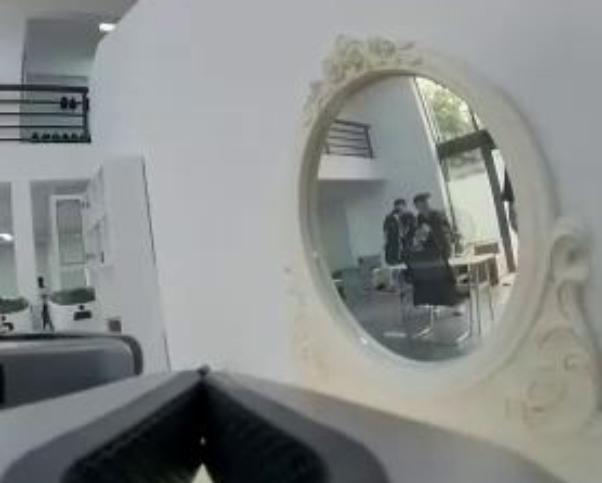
**Question:** Checking: how far is point (144, 239) from my camera right now, in meters?
**Answer:** 1.85 metres

**Question:** Checking: how far is point (438, 265) from my camera right now, in meters?
**Answer:** 0.63 metres

**Question:** Checking: how far is point (137, 235) from my camera right now, in meters?
**Answer:** 1.83 metres

**Question:** Checking: how far is point (449, 209) from my camera right now, in meters?
**Answer:** 0.60 metres

**Question:** Checking: how far is point (18, 16) from my camera right now, in meters?
**Answer:** 2.83 metres

**Question:** Checking: how far is point (159, 92) from my camera right now, in meters?
**Answer:** 1.55 metres

